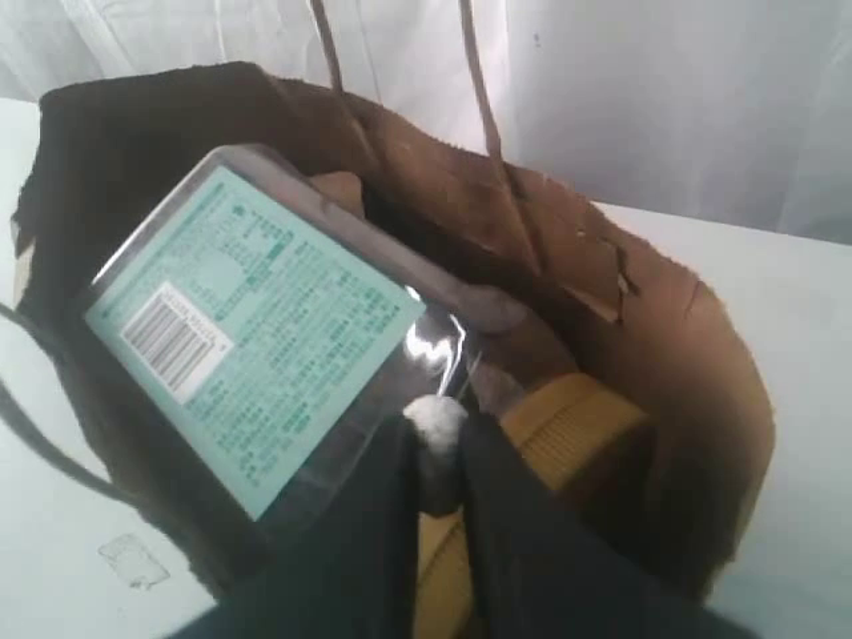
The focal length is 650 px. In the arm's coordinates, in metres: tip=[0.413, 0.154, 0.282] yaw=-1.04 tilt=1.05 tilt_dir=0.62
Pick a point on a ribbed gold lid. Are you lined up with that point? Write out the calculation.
Ribbed gold lid: pixel (579, 421)
Where the gripper would land, going straight down: below the image
Offset right in the image ≈ 0.033 m
Offset up in the image ≈ 0.025 m
Image right, in the arm's axes = (cos(yaw), sin(yaw)) = (cos(-1.04), sin(-1.04)) = (0.506, -0.862)
Image up, in the arm's axes = (-sin(yaw), cos(yaw)) = (0.862, 0.506)
Move = offset right × image right + offset up × image up = 0.033 × (0.506, -0.862) + 0.025 × (0.862, 0.506) = (0.038, -0.016) m
New position = tip + move = (0.413, 0.154) + (0.038, -0.016) = (0.451, 0.138) m
Distance to move = √(0.038² + (-0.016)²) = 0.041 m
Lined up (within 0.02 m)? 0.041 ≥ 0.02, so no
